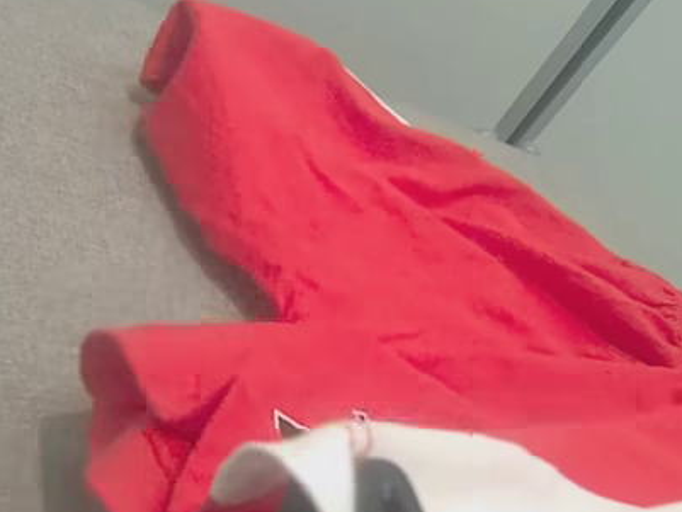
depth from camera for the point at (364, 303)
Depth: 286 mm.
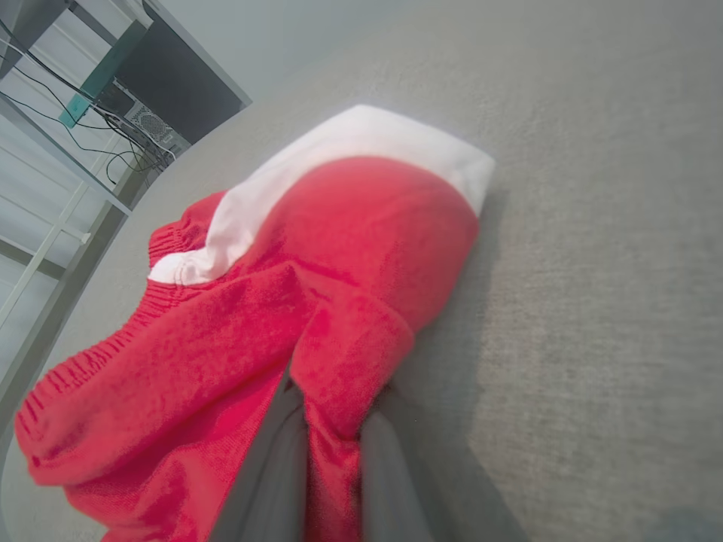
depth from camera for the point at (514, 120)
Depth: 133 mm.
